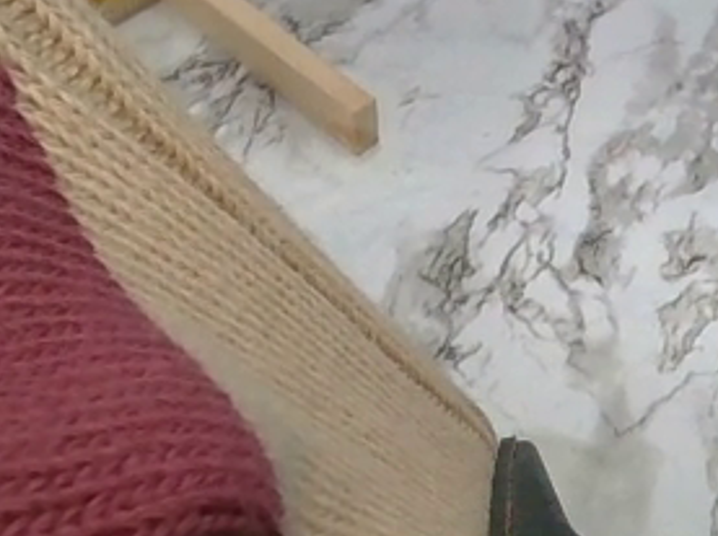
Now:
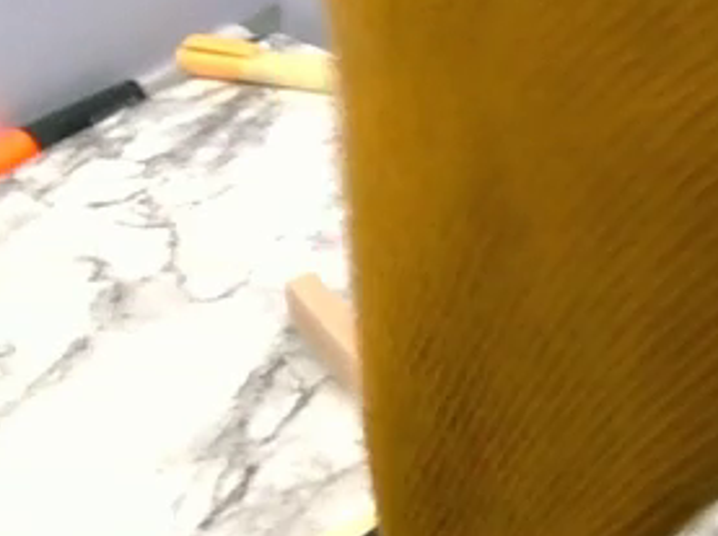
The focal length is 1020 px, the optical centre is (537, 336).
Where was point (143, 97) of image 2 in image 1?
out of view
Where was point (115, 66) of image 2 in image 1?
out of view
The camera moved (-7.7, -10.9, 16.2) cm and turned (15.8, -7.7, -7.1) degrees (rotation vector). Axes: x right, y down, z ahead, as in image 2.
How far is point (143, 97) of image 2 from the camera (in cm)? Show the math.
Match in image 1: out of view, so can't triangulate
Estimated depth ≈ 55.2 cm
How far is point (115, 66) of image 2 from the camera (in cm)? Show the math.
Match in image 1: out of view, so can't triangulate
Estimated depth ≈ 55.8 cm
